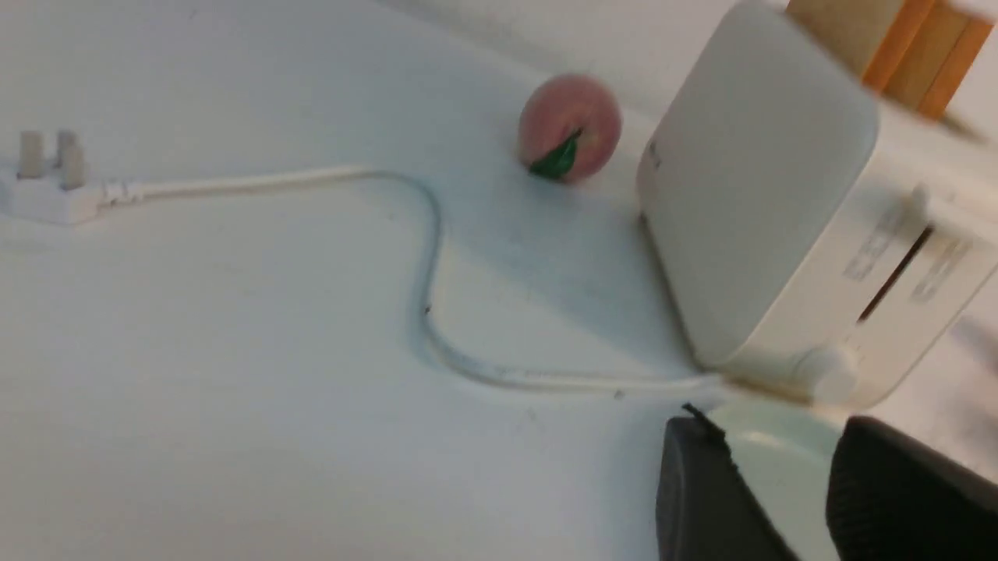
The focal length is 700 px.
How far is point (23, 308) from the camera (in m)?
0.260
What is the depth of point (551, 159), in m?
0.504
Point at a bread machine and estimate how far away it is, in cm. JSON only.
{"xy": [763, 202], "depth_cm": 38.6}
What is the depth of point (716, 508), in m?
0.088
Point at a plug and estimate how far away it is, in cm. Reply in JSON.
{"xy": [42, 186], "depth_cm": 30.3}
